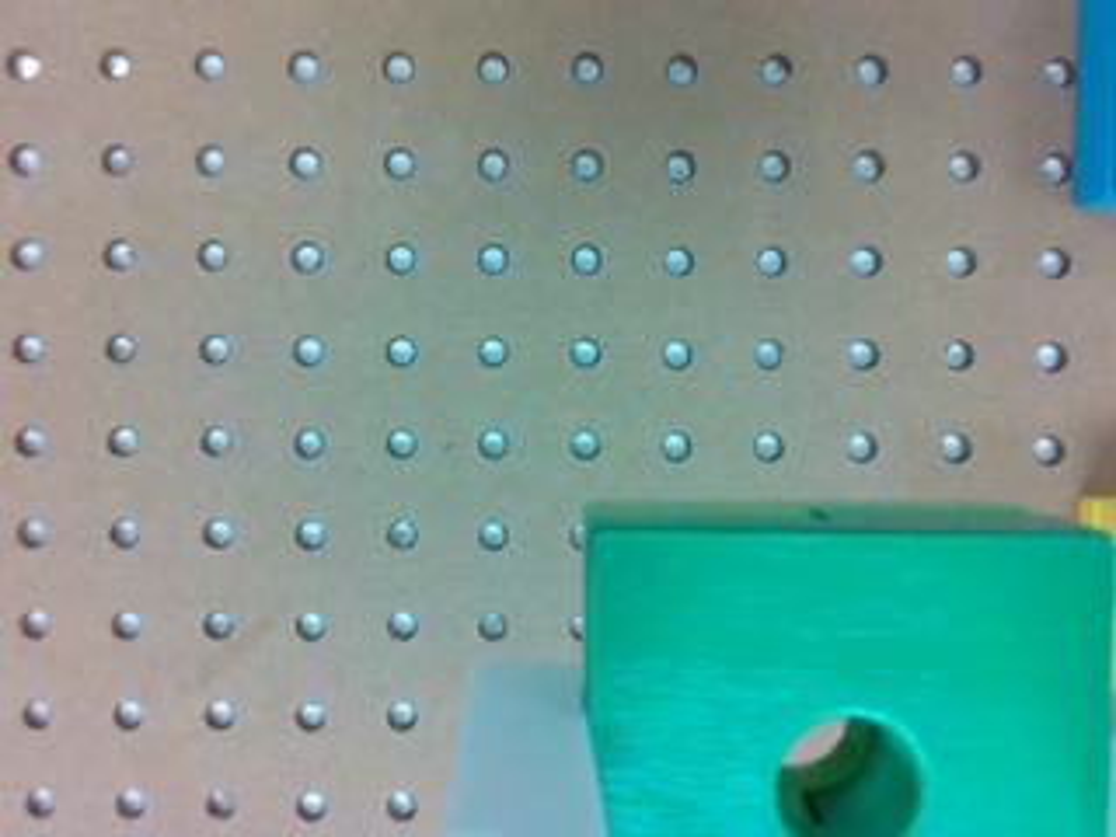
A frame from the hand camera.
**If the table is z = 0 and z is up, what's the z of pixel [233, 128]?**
around 0.000 m

